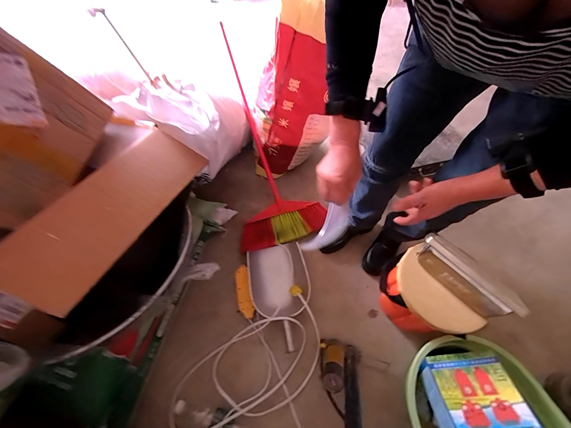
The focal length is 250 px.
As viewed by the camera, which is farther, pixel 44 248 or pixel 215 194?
pixel 215 194

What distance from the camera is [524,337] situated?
833 millimetres

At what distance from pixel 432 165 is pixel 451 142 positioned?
0.179 metres

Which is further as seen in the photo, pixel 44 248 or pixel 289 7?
pixel 289 7

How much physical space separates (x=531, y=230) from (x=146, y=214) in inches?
56.61

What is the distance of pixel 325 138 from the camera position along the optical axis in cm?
104.1

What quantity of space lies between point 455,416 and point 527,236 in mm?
885

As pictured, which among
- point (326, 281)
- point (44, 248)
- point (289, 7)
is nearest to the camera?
point (44, 248)

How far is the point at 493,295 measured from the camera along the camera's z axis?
0.541 metres

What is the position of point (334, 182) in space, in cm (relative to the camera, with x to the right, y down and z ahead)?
(8.9, -5.7, 45.6)

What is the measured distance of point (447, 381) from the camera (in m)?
0.601

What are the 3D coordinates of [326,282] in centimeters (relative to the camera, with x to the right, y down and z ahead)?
(15.1, 25.3, 92.4)

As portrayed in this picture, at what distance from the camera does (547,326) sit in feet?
2.803

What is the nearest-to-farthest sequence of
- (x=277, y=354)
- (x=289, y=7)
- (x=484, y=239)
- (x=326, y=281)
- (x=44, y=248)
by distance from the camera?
(x=44, y=248) < (x=289, y=7) < (x=277, y=354) < (x=326, y=281) < (x=484, y=239)

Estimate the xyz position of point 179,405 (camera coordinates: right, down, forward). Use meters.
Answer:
(-0.295, 0.533, 0.693)

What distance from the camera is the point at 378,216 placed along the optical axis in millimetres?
858

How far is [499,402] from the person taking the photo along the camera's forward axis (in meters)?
0.564

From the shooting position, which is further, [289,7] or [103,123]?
[289,7]

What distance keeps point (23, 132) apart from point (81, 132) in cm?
9.4

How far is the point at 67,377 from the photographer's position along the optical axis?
1.811ft

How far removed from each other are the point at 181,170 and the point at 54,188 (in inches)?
9.79

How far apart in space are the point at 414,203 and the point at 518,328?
0.807m

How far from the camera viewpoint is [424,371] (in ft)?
2.201
